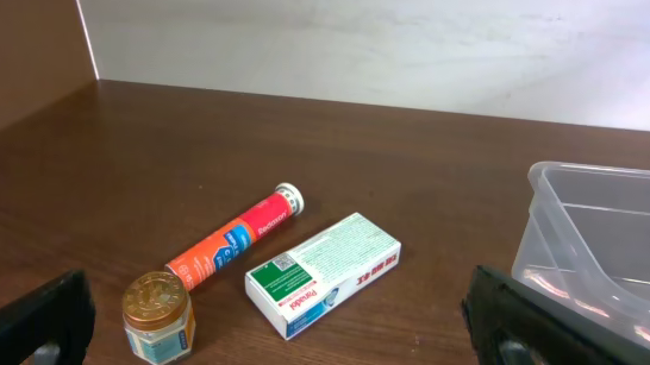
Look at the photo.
sideways offset the container at (299, 285) vs gripper -> right 1.2 cm
Are my fingertips within 26 cm of the jar? Write 1 for yes and 0 for no. -> 1
From the fingertips, how far forward (along the gripper axis) is the container at (299, 285)? -> 13.4 cm
